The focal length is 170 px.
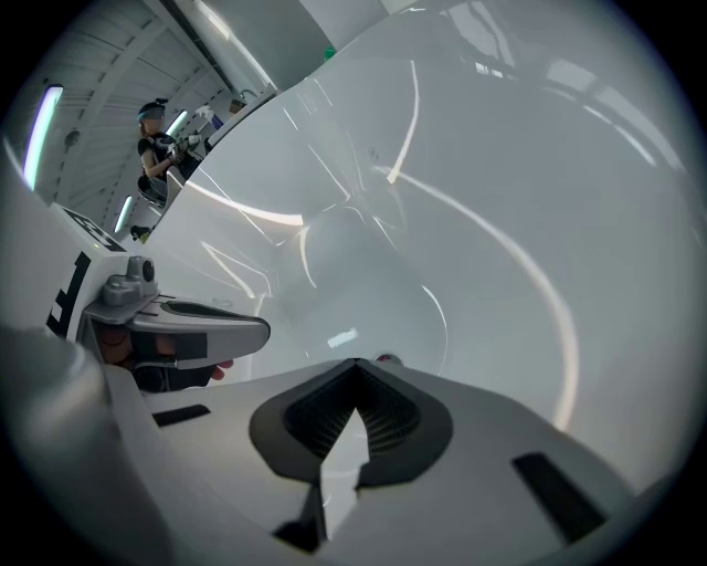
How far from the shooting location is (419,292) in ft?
1.048

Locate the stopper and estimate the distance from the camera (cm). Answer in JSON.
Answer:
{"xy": [384, 357], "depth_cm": 31.8}

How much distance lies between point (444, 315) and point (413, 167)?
0.249 m

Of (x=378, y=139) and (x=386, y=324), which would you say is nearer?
(x=378, y=139)

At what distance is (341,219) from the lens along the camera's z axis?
581mm

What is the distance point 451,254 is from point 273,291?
0.549 m

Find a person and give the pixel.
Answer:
(154,145)

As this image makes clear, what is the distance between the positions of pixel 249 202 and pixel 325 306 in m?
0.599

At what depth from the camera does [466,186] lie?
0.509 feet

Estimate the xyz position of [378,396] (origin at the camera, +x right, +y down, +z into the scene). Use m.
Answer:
(0.012, 0.061, 0.078)

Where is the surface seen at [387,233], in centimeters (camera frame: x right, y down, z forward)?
(8.0, -11.6, 40.4)

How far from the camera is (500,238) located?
0.142 metres

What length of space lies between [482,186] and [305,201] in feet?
2.253

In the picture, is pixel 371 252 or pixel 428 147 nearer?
pixel 428 147

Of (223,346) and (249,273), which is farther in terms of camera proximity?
(249,273)

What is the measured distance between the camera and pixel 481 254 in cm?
17.5

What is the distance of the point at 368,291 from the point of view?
1.334 ft

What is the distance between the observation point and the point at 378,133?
0.785 feet

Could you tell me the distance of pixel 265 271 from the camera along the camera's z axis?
2.020ft
